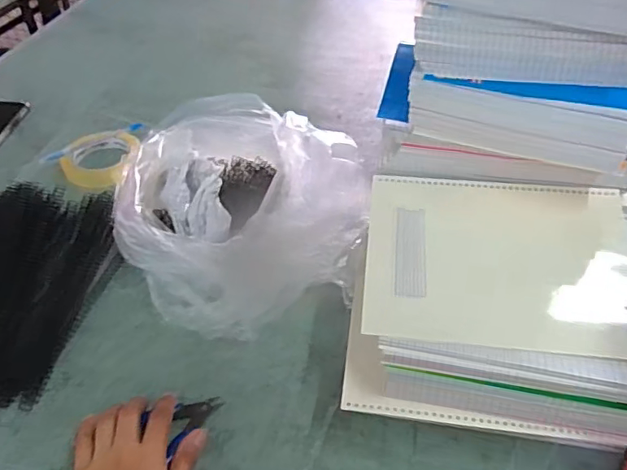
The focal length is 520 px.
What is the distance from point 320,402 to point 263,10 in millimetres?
994

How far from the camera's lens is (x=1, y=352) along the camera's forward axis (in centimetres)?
52.7

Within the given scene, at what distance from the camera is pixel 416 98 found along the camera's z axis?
50.4 centimetres

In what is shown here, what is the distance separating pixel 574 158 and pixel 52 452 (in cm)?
55.2

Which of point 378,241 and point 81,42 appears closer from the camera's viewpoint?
point 378,241

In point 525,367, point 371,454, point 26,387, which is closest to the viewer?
point 525,367

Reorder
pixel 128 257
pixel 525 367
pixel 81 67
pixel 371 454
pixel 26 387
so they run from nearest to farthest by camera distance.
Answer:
pixel 525 367 < pixel 371 454 < pixel 26 387 < pixel 128 257 < pixel 81 67

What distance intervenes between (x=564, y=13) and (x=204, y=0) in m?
0.934

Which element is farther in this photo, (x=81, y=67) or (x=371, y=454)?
(x=81, y=67)

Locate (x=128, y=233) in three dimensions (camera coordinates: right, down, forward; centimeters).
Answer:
(-19.6, -0.1, 56.6)

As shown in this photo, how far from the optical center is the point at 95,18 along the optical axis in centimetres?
105.1

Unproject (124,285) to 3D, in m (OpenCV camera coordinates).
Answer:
(-0.211, 0.057, 0.593)

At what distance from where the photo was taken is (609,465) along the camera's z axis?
1.470 ft

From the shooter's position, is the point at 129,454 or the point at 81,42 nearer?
the point at 129,454

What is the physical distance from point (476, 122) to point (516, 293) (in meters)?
0.220

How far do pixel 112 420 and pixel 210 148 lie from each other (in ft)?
1.322

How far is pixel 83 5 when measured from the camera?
1095mm

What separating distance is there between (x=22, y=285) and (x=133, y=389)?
0.181m

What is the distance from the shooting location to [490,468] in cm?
45.5

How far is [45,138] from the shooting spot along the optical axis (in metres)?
0.819

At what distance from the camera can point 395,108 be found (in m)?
0.556

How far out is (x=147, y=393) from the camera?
51.0cm

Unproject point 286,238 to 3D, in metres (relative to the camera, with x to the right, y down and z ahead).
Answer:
(-0.029, 0.004, 0.573)
